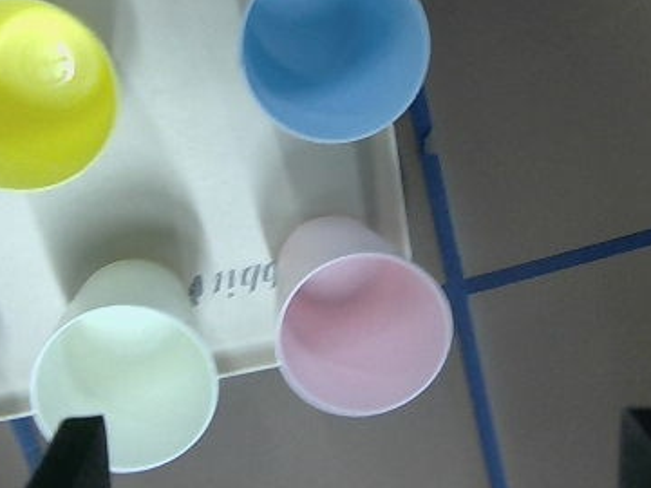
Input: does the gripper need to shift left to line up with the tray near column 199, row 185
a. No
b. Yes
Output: b. Yes
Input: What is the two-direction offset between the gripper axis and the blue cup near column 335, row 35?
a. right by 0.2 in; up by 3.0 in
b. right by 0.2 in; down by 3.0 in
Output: a. right by 0.2 in; up by 3.0 in
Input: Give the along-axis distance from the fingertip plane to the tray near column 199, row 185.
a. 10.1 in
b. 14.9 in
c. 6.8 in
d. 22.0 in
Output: a. 10.1 in
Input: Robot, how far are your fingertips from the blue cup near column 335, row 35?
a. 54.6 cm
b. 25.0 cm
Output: b. 25.0 cm
